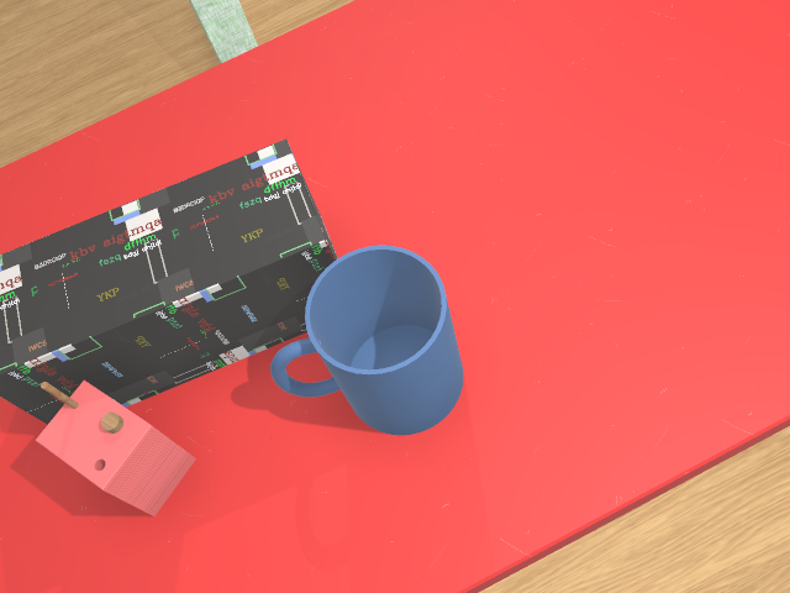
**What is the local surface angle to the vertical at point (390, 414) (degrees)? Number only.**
0

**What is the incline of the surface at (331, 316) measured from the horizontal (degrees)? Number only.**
90

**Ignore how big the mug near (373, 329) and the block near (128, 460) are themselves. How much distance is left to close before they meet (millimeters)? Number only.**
81

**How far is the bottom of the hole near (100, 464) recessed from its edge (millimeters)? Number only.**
9

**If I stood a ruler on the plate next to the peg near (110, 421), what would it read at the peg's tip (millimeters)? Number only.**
6

